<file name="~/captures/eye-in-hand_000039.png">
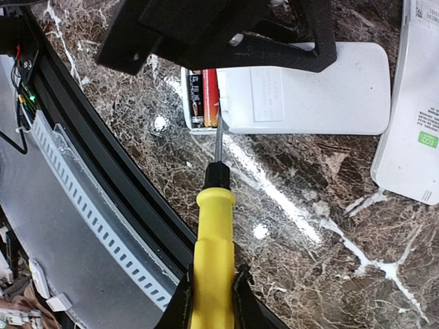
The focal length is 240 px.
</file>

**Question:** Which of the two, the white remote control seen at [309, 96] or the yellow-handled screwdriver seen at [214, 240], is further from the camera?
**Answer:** the white remote control

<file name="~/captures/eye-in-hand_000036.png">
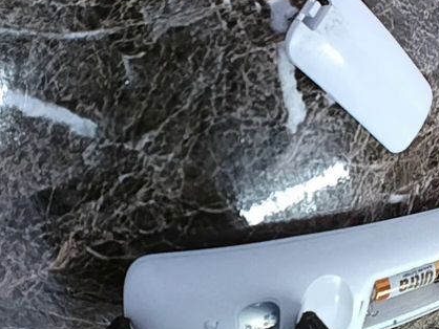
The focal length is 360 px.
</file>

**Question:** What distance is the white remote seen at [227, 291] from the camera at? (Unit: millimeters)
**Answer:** 91 mm

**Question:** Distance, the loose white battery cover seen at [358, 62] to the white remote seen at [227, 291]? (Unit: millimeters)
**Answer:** 71 mm

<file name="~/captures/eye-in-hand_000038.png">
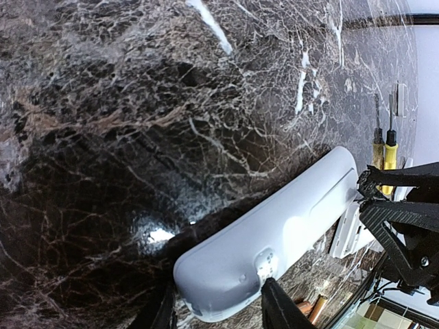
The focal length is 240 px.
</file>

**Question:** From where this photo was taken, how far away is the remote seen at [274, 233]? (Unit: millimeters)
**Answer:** 99 mm

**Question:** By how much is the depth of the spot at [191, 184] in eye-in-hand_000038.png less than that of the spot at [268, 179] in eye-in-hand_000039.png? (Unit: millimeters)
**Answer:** 69 mm

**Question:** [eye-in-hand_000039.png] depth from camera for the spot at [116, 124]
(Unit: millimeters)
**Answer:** 202 mm

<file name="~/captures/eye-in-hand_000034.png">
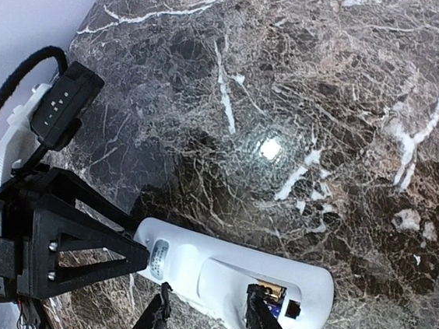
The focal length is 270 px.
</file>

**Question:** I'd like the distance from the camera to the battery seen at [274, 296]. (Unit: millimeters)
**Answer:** 127 mm

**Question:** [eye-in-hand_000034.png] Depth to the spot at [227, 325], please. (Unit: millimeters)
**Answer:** 155 mm

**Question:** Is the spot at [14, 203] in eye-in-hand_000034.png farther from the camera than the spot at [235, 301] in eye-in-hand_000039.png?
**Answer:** yep

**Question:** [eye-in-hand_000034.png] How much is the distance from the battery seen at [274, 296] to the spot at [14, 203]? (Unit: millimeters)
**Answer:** 153 mm

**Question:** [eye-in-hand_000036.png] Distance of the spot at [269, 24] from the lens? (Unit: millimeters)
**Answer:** 89 mm

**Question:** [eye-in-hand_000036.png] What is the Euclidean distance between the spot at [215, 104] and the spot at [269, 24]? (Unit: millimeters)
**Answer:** 25 mm

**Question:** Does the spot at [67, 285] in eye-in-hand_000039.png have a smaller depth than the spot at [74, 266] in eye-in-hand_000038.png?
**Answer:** nope

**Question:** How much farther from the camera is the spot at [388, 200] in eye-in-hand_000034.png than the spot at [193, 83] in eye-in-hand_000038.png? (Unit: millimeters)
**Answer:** 42 mm

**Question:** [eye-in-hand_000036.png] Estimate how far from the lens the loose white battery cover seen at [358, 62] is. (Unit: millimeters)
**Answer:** 90 mm

